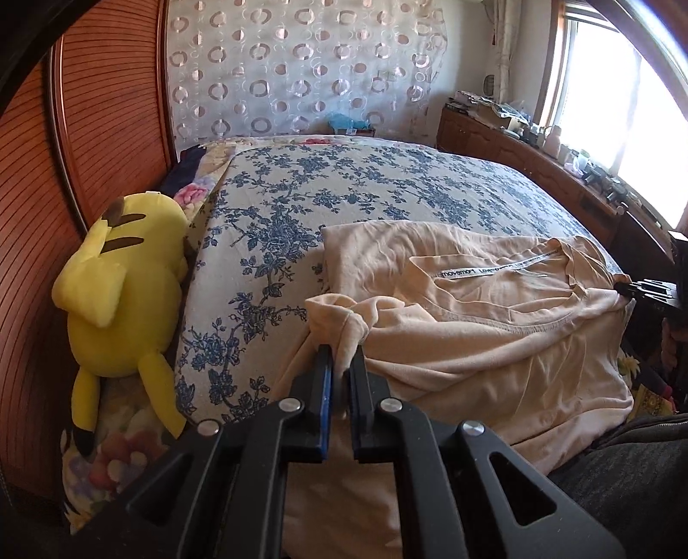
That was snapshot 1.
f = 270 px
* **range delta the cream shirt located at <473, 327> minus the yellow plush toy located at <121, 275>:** -11.9 centimeters
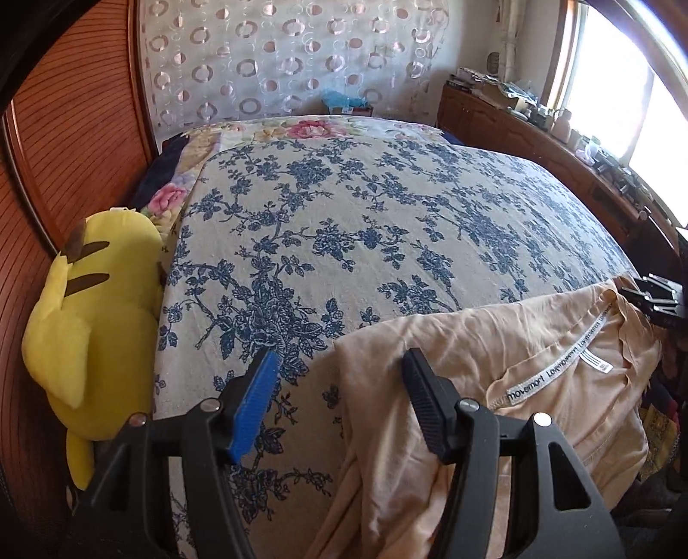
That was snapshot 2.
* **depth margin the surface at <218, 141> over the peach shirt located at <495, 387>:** 73.6 centimeters
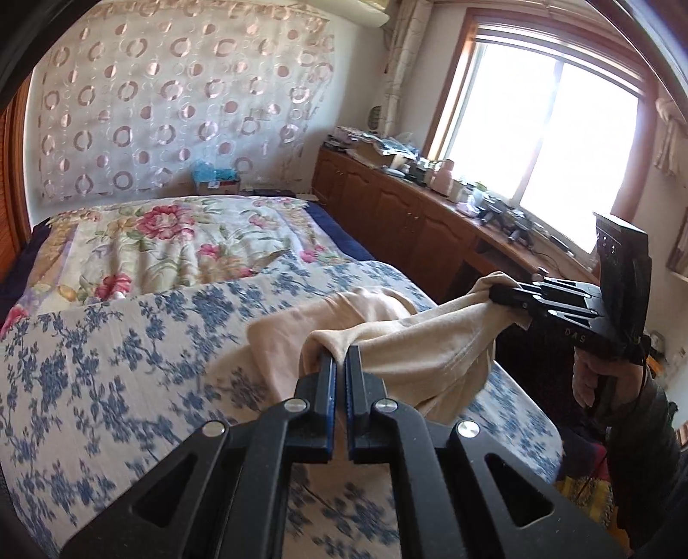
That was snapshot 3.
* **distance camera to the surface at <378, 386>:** 9.1 centimeters
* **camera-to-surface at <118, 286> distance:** 55.1 centimeters
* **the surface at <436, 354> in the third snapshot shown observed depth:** 15.0 centimeters
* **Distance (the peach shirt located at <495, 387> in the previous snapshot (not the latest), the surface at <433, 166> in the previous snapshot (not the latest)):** 29.8 centimeters
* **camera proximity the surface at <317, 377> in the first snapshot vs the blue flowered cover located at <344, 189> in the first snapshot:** the surface at <317, 377> in the first snapshot
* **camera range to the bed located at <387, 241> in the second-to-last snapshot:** 21.2 centimeters
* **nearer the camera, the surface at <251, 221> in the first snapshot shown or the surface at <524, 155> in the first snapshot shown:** the surface at <251, 221> in the first snapshot shown
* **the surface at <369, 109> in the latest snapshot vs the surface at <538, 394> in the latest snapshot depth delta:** 135.3 centimeters
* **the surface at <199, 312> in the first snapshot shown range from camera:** 17.2 centimeters
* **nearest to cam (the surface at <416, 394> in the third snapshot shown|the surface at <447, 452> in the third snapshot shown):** the surface at <447, 452> in the third snapshot shown
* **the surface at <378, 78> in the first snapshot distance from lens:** 159.6 centimeters
